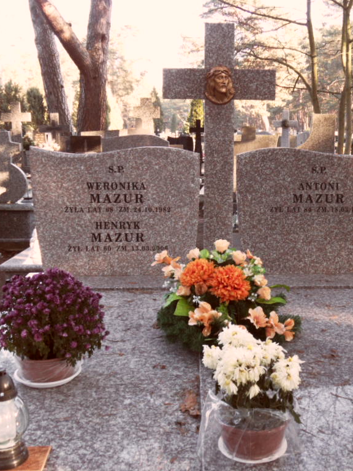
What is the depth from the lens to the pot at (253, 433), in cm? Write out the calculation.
Edges: (218, 440), (286, 440)
Physical span parallel to the image plane ≈ 18.3 cm
Span in the image = 286 - 218 = 68 px
Focal length ≈ 580 px
Depth = focal length × physical span / span in the image = 580 × 18.3 / 68 = 156.1 cm
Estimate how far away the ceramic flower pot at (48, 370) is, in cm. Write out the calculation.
Edges: (14, 371), (78, 375)
Physical span parallel to the image plane ≈ 21.6 cm
Span in the image = √((78 - 14)² + (375 - 371)²) = 64 px
Depth = focal length × physical span / span in the image = 580 × 21.6 / 64 = 195.8 cm
